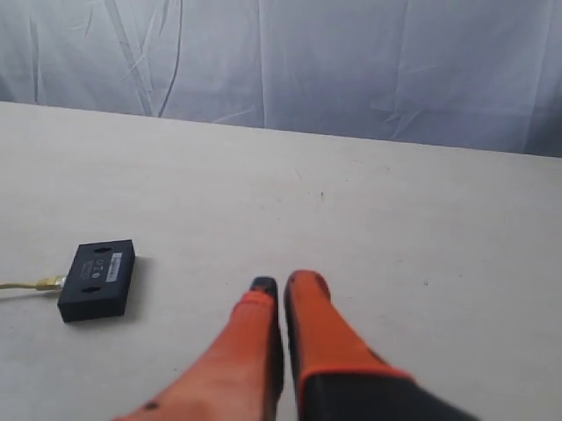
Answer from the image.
From where the picture was taken, the surface at [479, 318] is about 16.2 in away.
From the viewpoint of this photo, the surface at [551, 84] is 29.7 in away.
The surface at [363, 380] lies at roughly 2.7 in from the camera.
The camera's distance to the surface at [528, 166] comes out to 26.3 in.
In this image, the depth of the surface at [398, 60] is roughly 31.1 in.
The camera's distance to the surface at [168, 278] comes out to 17.1 in.
Between the surface at [168, 278] and the surface at [551, 84], the distance is 28.3 in.
